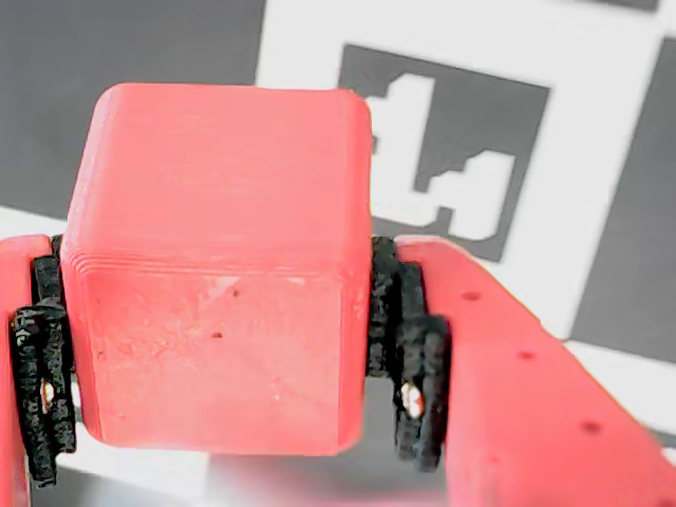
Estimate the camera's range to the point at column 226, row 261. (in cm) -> 8.9cm
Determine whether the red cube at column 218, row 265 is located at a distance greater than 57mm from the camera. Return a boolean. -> true
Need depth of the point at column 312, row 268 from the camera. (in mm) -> 90mm
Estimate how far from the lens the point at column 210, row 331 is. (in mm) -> 94mm
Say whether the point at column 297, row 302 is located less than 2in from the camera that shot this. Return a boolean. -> false
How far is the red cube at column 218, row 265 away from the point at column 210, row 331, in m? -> 0.010m
